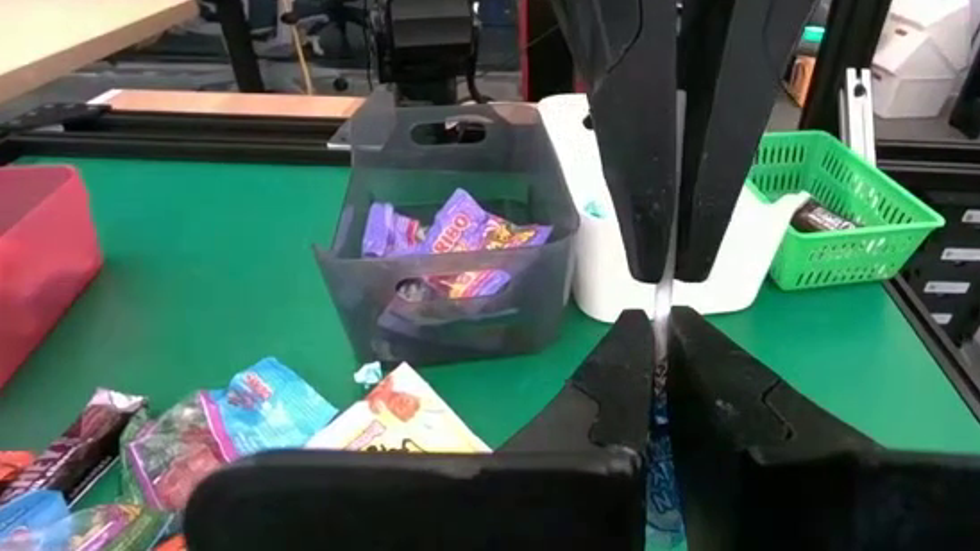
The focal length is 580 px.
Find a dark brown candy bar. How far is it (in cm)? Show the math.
Pixel: (81, 453)
Endpoints: (59, 438), (99, 476)
Size in the image = √((99 − 59)² + (476 − 438)²) = 55 px
Real size ≈ 2.5 cm
Depth = focal length × real size / size in the image = 580 × 2.5 / 55 = 26.4 cm
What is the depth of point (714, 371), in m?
0.076
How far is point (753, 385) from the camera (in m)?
0.072
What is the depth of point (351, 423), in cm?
26.9
